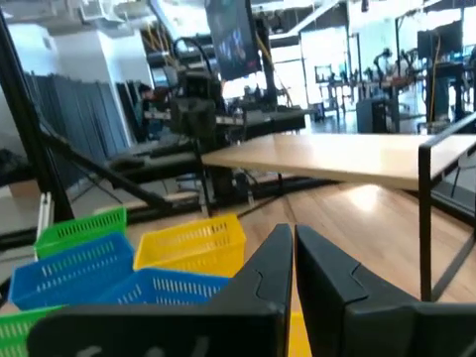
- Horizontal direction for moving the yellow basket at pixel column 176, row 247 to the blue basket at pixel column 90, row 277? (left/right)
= left
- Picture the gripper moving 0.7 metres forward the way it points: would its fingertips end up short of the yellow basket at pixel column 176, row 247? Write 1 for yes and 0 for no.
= 0
